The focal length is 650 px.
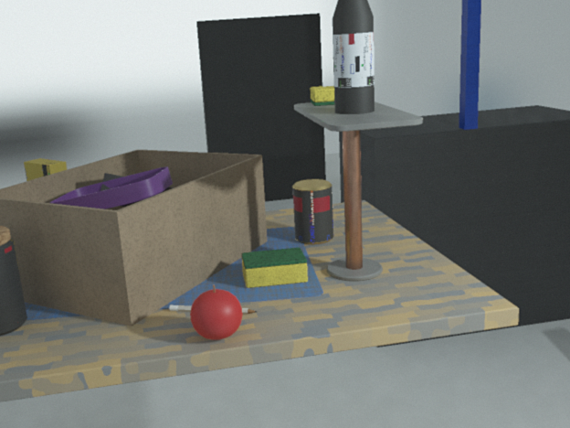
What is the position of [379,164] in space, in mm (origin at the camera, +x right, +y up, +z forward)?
(310, 163, 2146)

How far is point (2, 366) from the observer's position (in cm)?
82.3

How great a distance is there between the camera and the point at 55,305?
986 mm

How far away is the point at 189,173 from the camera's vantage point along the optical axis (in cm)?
129.1

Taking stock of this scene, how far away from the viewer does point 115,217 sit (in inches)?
34.40

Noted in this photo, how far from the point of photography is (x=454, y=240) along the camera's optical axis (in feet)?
7.492

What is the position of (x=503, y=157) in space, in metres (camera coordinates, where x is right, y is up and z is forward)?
(0.742, 0.191, 2.242)

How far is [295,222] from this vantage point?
4.047ft

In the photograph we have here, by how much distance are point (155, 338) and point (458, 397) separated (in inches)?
54.56

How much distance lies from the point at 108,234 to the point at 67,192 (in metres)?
0.330

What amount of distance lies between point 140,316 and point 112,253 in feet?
0.346

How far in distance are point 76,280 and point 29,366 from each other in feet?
0.530

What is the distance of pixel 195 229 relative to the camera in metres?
1.039

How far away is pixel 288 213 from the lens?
1.440m

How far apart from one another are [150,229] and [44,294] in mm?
213

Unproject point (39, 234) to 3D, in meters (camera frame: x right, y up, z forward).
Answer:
(-0.369, -0.031, 0.958)

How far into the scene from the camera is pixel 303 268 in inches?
40.80

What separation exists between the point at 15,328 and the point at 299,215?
53.7 centimetres
